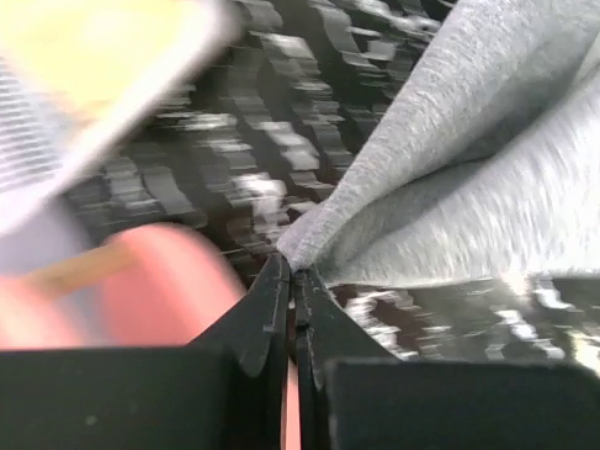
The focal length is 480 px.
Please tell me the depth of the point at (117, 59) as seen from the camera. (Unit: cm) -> 44.0 centimeters
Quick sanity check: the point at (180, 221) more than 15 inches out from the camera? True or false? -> true
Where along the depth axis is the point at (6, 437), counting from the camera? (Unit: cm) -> 3.1 centimeters
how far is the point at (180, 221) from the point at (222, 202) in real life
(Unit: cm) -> 6.0 centimeters
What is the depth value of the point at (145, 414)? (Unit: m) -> 0.038 meters
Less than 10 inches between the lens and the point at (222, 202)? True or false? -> false
